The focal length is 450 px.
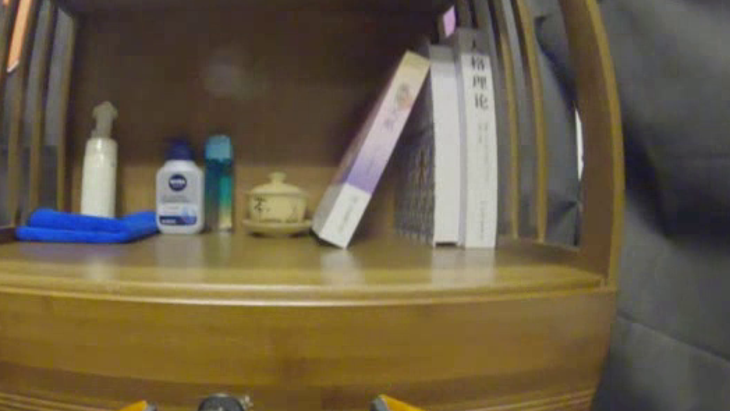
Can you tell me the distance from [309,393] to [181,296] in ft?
0.333

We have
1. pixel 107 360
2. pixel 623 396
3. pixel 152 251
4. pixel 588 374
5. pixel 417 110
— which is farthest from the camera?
pixel 623 396

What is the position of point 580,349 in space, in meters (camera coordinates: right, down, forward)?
(0.160, 0.111, 0.278)

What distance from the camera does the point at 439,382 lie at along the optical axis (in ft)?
0.849

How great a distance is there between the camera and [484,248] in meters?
0.468

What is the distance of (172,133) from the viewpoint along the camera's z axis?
61.9 cm

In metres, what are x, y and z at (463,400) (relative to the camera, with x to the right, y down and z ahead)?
(0.070, 0.142, 0.262)

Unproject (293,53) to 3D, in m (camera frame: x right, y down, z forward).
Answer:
(-0.102, -0.274, 0.660)

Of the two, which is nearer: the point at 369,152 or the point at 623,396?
the point at 369,152

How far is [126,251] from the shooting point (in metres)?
0.371

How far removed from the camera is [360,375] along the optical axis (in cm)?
24.9

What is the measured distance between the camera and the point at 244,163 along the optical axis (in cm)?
64.3

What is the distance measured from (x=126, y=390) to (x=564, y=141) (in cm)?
106.0

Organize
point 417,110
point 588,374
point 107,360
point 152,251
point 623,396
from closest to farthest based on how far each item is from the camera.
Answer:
point 107,360, point 588,374, point 152,251, point 417,110, point 623,396

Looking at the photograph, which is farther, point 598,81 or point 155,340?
point 598,81

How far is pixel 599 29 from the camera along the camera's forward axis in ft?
0.961

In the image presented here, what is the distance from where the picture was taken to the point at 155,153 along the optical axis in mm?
614

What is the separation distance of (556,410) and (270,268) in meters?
0.251

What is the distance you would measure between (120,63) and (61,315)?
0.550 metres

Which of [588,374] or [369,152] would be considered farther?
[369,152]

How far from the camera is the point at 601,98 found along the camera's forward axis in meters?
0.300

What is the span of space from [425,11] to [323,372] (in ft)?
1.941

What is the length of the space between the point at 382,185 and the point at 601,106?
398 mm
